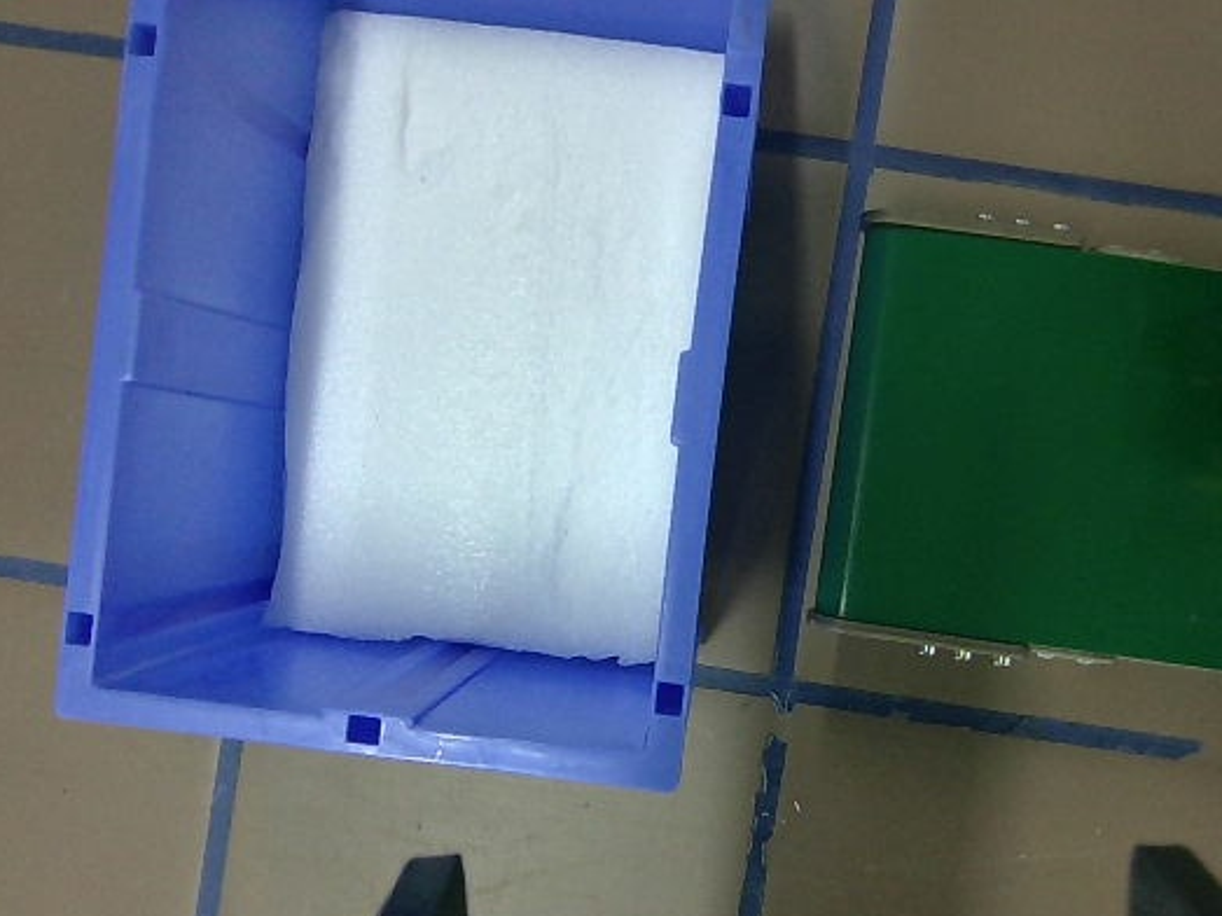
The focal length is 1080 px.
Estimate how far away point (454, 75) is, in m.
0.45
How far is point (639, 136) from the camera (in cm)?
44.6
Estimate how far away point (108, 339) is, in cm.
34.4
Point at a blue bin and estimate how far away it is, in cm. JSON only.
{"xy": [171, 648], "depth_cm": 38.8}
